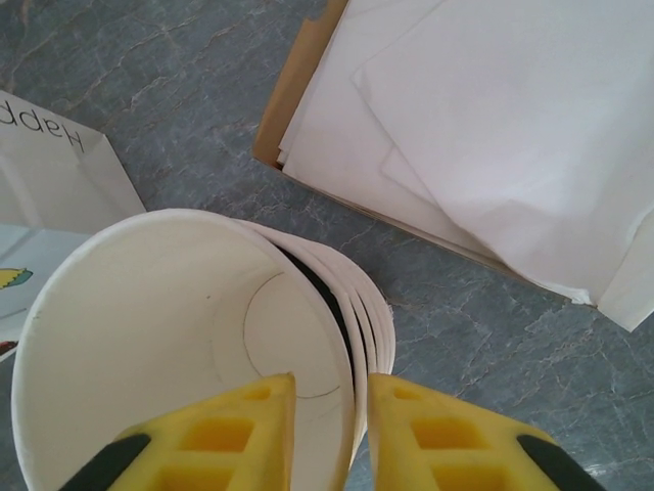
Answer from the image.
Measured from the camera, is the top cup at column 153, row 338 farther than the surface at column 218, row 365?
nope
